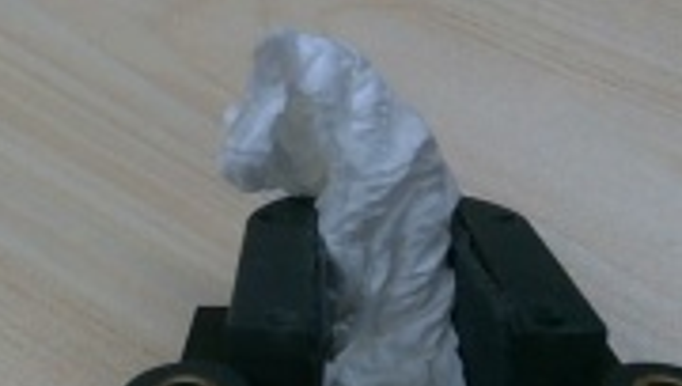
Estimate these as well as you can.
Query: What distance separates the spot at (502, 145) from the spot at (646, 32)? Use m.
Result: approx. 0.038 m
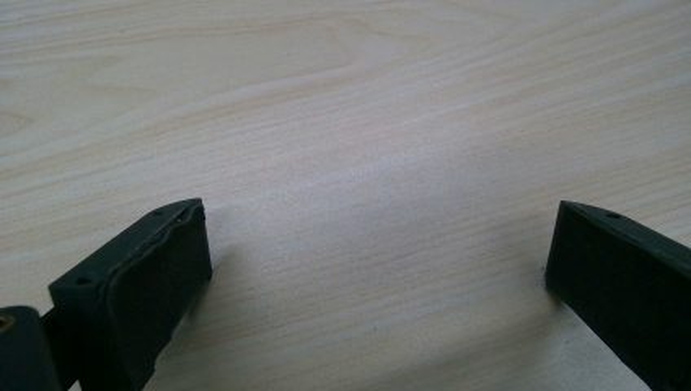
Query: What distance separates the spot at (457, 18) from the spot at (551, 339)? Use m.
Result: approx. 0.121 m
